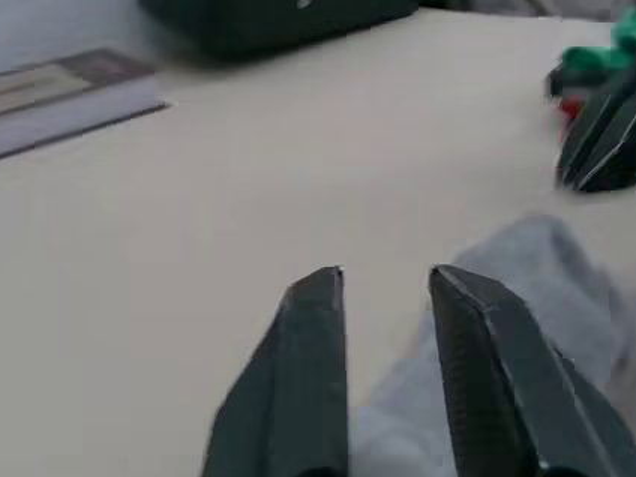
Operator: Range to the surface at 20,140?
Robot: It's roughly 49.1 centimeters from the lens.
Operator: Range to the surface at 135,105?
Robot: It's roughly 53.2 centimeters from the lens.
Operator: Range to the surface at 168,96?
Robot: It's roughly 57.4 centimeters from the lens.
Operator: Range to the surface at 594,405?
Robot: It's roughly 6.5 centimeters from the lens.
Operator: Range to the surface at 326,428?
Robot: It's roughly 6.0 centimeters from the lens.
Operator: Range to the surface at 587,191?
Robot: It's roughly 19.1 centimeters from the lens.
